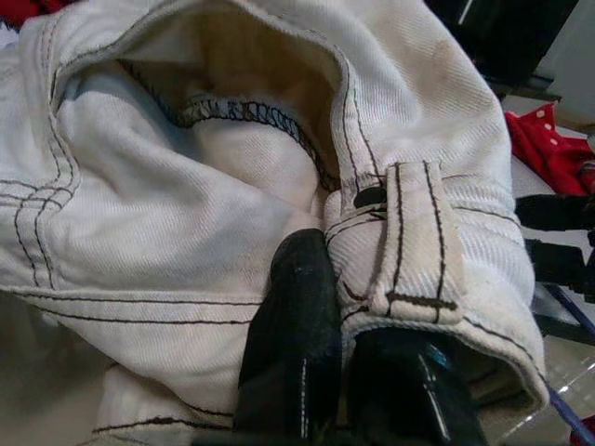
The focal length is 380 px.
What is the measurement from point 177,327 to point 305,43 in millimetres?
85

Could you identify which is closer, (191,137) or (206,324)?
(206,324)

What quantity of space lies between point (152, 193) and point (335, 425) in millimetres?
73

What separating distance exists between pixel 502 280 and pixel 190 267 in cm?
6.7

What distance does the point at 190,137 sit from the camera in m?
0.132

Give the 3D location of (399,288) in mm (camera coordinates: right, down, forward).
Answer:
(16, 10, 59)

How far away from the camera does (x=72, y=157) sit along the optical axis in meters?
0.115

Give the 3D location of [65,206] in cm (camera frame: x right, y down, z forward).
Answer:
(-6.3, -0.4, 10.3)

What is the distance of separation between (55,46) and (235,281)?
101 millimetres

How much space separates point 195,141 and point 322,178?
0.046 meters

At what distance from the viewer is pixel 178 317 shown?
0.088 metres

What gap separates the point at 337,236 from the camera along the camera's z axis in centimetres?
7.9

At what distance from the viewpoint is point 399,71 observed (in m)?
0.119

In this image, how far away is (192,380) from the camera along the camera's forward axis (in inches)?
3.22

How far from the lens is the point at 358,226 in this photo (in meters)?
0.077

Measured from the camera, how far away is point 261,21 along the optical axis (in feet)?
0.351

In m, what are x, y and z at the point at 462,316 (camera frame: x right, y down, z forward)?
(0.025, 0.014, 0.058)

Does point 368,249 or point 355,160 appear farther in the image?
point 355,160

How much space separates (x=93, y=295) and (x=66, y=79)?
2.86 inches

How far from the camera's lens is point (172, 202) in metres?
0.099
